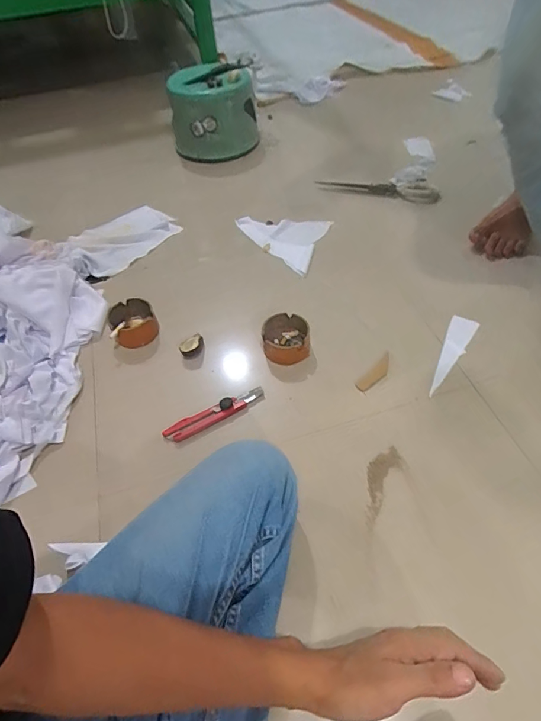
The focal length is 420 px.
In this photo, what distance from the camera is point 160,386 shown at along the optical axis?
2.376ft

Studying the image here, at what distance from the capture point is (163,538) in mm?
436

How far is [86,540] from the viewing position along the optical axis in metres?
0.572

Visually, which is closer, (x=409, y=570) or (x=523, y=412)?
(x=409, y=570)

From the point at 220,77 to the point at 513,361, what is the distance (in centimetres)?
109.7

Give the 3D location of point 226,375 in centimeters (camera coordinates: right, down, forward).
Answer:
(-7.4, 2.5, 71.6)

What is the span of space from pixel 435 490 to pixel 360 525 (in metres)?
0.120

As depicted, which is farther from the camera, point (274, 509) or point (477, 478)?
point (477, 478)

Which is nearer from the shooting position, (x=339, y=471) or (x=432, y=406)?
(x=339, y=471)

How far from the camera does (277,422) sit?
2.160 ft

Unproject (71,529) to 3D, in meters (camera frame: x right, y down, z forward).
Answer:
(-0.276, 0.234, 0.581)

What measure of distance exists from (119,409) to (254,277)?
0.405 meters

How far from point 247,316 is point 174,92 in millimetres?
773

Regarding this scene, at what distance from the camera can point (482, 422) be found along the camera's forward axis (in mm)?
643

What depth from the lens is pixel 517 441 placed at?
621 mm

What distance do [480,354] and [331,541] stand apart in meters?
0.417

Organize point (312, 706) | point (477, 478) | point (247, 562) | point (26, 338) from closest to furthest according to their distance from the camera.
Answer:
point (312, 706)
point (247, 562)
point (477, 478)
point (26, 338)

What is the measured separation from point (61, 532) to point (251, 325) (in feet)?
1.479

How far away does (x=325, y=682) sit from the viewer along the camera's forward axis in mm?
333

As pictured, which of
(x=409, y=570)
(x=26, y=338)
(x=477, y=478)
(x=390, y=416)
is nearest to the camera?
(x=409, y=570)

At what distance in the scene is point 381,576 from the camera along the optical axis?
52.8 centimetres

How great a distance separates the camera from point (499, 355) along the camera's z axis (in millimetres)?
728

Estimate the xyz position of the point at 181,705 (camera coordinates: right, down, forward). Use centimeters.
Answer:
(-7.1, 27.6, 33.6)
